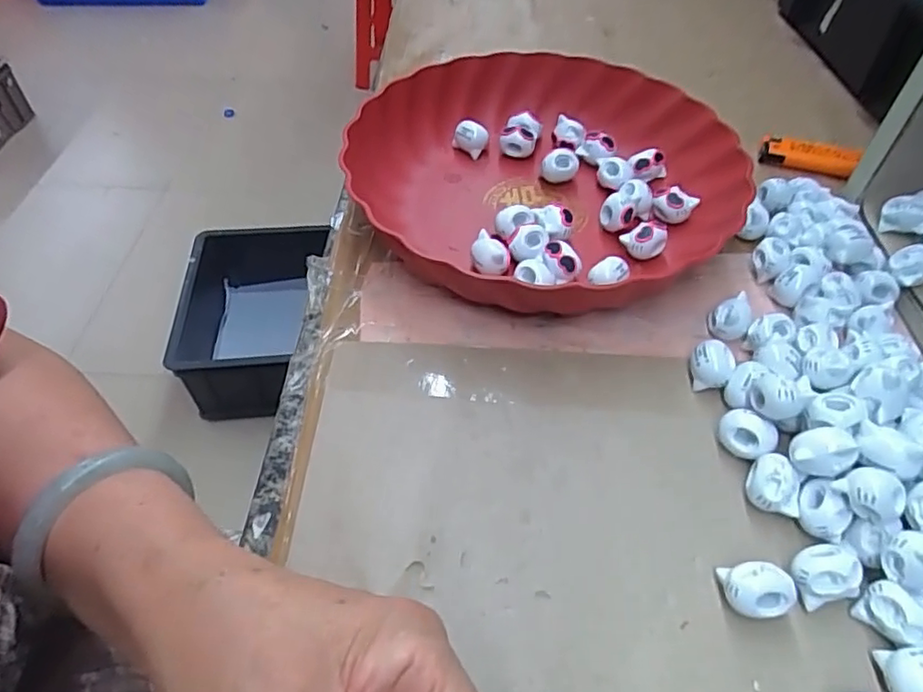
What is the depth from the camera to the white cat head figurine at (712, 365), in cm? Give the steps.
Opposite edges: (711, 338), (711, 389)
Physical size across the line of sight: about 2.7 cm
Apparent size = 389 - 338 = 51 px
Focal length: about 610 px
Distance = focal length * physical size / apparent size = 610 * 2.7 / 51 = 32.3 cm
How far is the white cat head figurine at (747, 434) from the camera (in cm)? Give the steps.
Opposite edges: (717, 434), (779, 434)
Physical size across the line of sight: about 2.9 cm
Apparent size = 779 - 717 = 62 px
Distance = focal length * physical size / apparent size = 610 * 2.9 / 62 = 28.5 cm
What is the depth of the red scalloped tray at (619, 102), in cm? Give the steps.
Opposite edges: (345, 188), (756, 188)
Physical size across the line of sight: about 26.7 cm
Apparent size = 756 - 345 = 411 px
Distance = focal length * physical size / apparent size = 610 * 26.7 / 411 = 39.6 cm
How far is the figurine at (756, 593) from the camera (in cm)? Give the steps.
Opposite edges: (721, 589), (796, 590)
Physical size across the line of sight: about 3.0 cm
Apparent size = sqrt((796 - 721)^2 + (590 - 589)^2) = 75 px
Distance = focal length * physical size / apparent size = 610 * 3.0 / 75 = 24.4 cm
